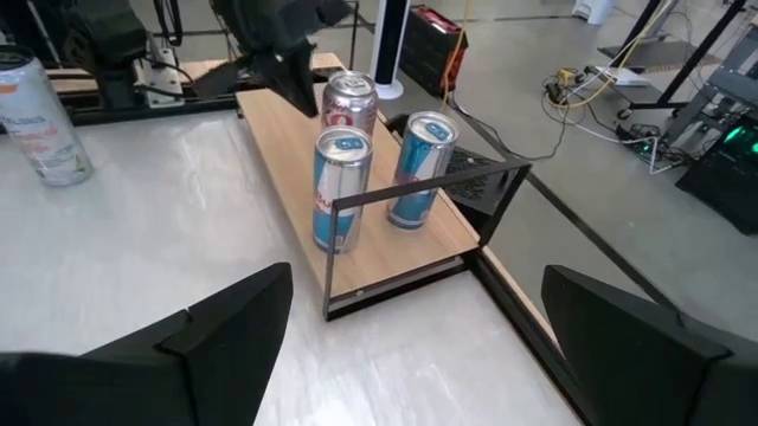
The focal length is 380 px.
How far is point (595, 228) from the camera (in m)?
1.859
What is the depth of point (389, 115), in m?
2.261
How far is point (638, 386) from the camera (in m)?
0.072
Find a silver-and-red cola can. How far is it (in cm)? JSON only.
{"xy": [351, 101], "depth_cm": 39.9}
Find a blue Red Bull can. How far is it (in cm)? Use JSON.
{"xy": [430, 137], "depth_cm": 38.0}
